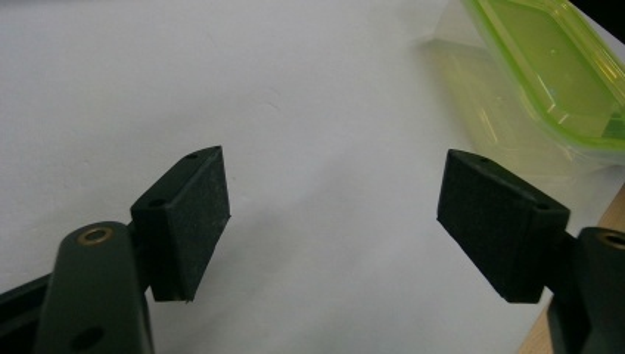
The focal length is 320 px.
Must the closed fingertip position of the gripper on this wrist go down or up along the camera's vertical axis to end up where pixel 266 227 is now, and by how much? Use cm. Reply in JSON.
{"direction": "down", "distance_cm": 2.6}

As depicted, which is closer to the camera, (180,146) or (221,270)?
(221,270)

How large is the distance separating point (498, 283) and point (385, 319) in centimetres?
5.9

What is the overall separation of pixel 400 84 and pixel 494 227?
0.500 ft

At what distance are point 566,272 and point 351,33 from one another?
0.664ft

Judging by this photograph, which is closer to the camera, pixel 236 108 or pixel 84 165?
pixel 84 165

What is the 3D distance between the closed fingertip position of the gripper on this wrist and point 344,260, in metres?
0.051

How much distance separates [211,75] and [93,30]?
6.0 centimetres

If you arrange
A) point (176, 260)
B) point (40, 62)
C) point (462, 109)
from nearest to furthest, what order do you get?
point (176, 260), point (40, 62), point (462, 109)

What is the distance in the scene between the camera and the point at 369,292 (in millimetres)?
133

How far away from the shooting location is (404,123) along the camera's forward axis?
0.197m

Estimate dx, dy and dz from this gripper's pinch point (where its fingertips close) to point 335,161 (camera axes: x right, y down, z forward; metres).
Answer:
(0.007, -0.003, 0.056)

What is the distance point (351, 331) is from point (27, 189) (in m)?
0.129

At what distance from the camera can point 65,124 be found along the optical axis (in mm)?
129

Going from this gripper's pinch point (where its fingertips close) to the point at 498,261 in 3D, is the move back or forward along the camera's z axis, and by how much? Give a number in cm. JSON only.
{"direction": "back", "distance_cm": 2.6}

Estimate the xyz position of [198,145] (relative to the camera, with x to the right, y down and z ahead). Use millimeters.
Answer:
(-51, -14, 143)

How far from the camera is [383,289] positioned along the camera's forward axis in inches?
5.36

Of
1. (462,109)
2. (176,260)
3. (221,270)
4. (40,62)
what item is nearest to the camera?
(176,260)

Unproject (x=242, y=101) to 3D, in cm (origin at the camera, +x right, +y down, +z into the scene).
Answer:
(-3.6, -3.9, 16.5)

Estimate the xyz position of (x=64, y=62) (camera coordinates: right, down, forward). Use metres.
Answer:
(-0.112, -0.052, 0.143)

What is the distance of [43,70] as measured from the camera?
138 mm

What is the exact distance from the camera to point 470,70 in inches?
10.04

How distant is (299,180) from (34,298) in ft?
0.341

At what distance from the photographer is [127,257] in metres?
0.062

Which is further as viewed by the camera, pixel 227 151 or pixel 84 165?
pixel 227 151

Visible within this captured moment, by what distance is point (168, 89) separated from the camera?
0.154m

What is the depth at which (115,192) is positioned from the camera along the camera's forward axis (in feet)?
0.398
